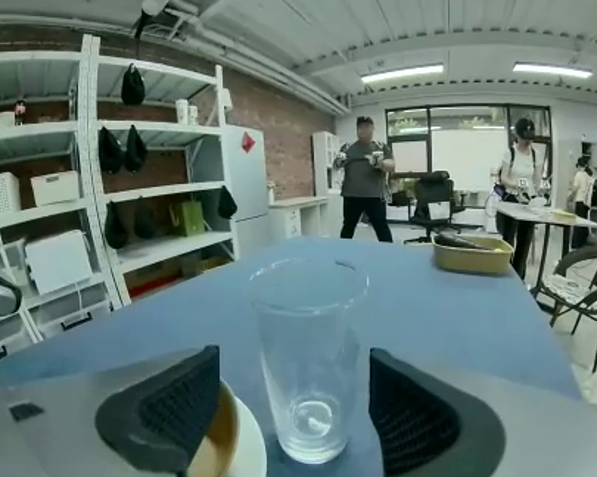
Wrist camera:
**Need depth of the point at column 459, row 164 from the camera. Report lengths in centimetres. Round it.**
389 centimetres

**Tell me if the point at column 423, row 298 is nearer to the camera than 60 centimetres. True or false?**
True

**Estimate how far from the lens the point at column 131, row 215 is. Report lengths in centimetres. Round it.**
165 centimetres

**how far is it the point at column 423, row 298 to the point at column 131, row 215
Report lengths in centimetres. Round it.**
213 centimetres

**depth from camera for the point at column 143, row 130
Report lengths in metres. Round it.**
1.13 metres

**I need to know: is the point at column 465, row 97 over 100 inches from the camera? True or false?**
True

